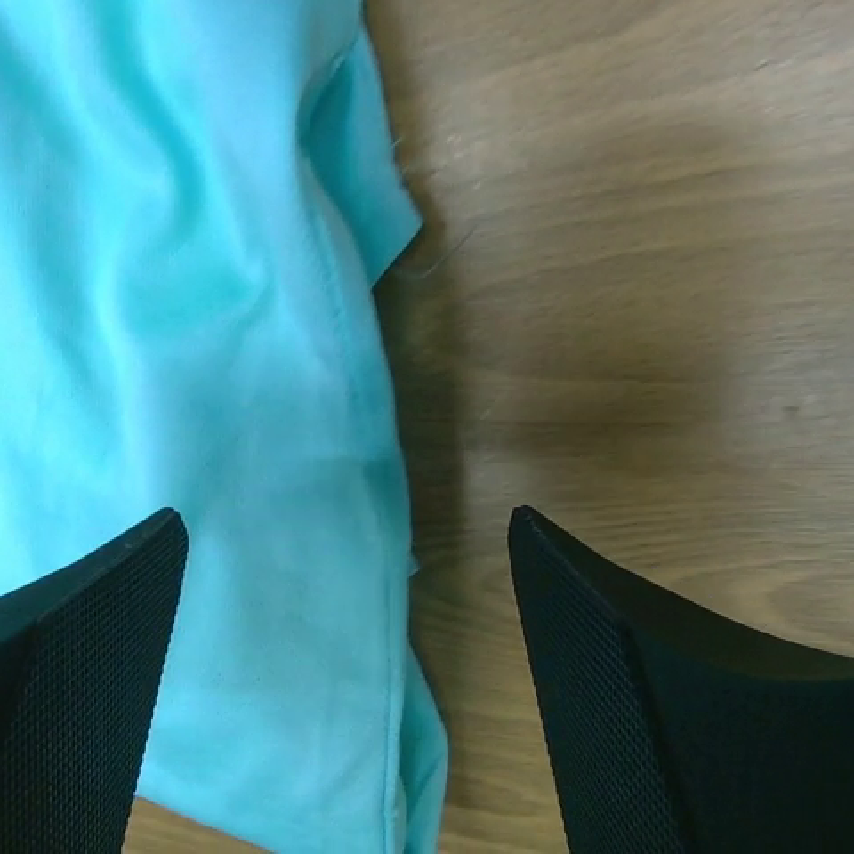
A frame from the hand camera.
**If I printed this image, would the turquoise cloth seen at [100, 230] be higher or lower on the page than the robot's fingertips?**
higher

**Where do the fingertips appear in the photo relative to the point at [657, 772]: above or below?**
above

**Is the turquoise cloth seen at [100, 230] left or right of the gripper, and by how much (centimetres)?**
left 6.1 cm

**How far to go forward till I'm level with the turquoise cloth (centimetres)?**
7.0 cm

